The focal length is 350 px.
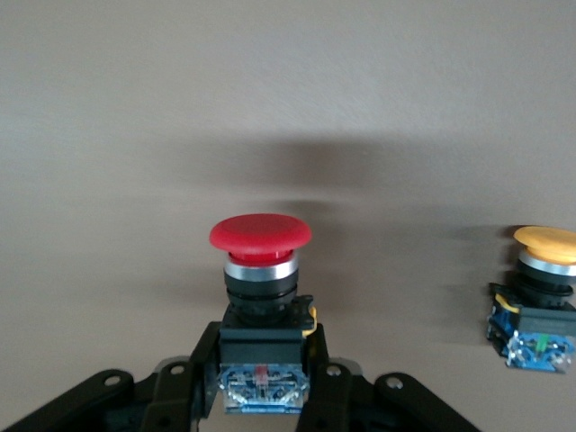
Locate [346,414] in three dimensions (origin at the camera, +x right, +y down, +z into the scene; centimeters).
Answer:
(1.5, 5.2, 9.1)

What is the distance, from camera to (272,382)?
0.451 ft

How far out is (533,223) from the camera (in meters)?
0.21

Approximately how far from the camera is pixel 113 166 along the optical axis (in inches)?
9.00

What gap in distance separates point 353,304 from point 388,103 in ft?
0.42

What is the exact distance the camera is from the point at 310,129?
0.692 ft

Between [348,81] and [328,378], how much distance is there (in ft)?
0.53

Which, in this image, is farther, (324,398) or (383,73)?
(383,73)

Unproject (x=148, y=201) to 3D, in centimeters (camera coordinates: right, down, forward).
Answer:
(-9.4, -1.1, 23.1)

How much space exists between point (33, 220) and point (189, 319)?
130 millimetres

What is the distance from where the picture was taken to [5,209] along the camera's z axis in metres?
0.24

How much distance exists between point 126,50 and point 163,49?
0.02 meters

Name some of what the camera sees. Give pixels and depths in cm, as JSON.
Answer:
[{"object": "orange-yellow capped button", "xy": [540, 302], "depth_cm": 19.3}]

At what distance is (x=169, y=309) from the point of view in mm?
248

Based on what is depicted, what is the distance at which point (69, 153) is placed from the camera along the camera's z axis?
230mm

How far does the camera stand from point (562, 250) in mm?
185

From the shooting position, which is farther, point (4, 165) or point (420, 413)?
point (4, 165)
